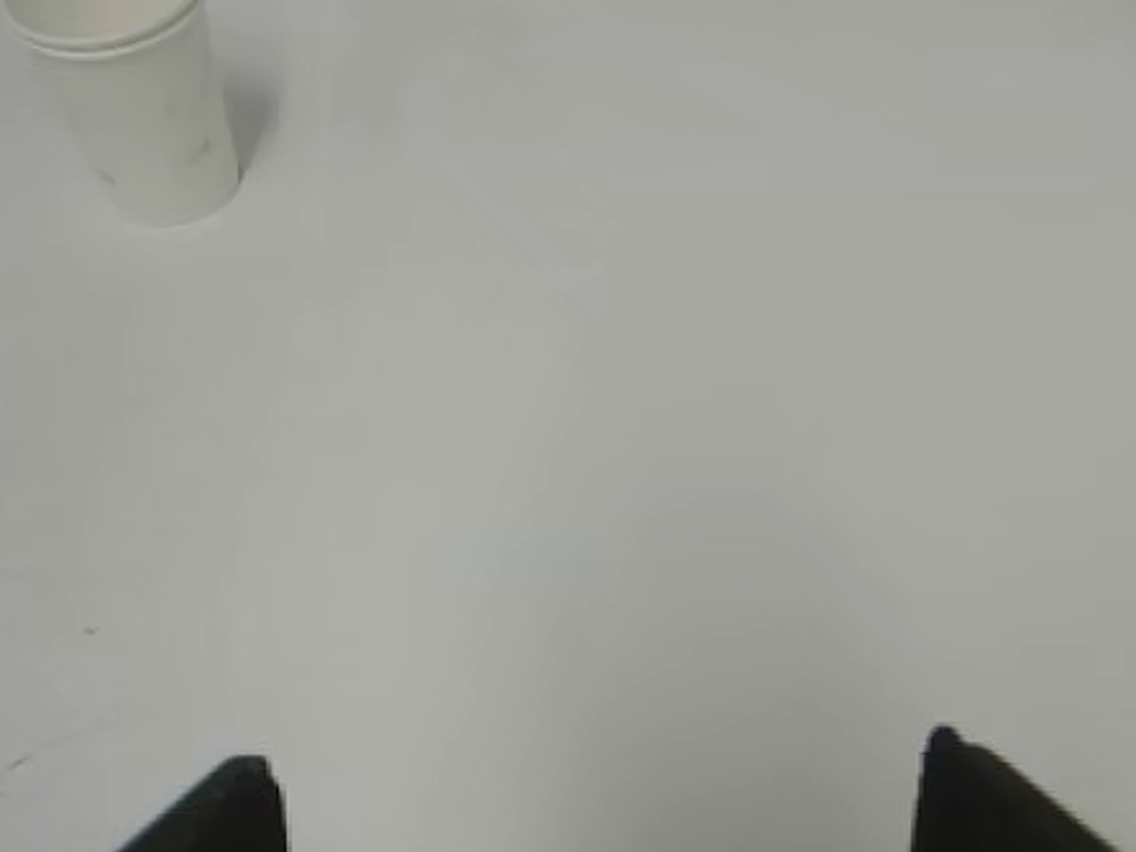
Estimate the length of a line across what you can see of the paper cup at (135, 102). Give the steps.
Physical span ≈ 5.9 cm
Opposite edges: (65, 119), (222, 82)
Span in the image = √((222 − 65)² + (119 − 82)²) = 161 px
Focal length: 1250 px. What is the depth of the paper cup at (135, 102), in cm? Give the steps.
Distance = focal length × physical span ÷ span in the image = 1250 × 5.9 ÷ 161 = 45.8 cm
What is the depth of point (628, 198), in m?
0.511
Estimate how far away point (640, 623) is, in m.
0.393
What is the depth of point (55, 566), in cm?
40.9
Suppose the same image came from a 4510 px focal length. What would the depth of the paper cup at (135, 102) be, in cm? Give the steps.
Distance = focal length × physical span ÷ span in the image = 4510 × 5.9 ÷ 161 = 165.3 cm
